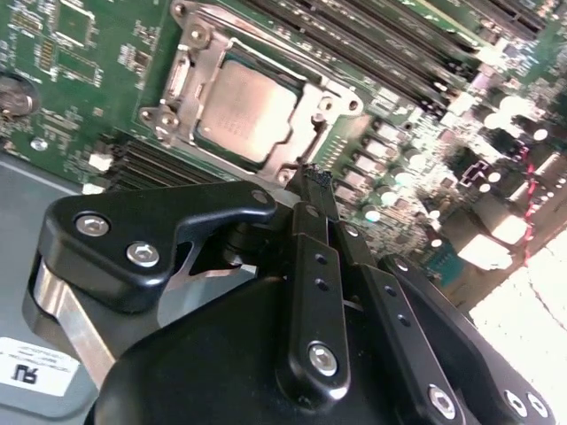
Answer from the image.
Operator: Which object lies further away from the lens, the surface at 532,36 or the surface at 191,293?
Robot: surface at 191,293
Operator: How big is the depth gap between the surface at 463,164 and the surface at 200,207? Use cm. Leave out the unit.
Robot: 9.5
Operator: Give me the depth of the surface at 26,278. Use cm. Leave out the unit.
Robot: 15.7
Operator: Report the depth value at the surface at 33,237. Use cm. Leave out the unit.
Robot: 17.5
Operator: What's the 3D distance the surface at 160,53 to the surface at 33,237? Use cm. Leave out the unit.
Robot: 11.3
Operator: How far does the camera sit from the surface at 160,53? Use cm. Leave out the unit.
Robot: 17.2
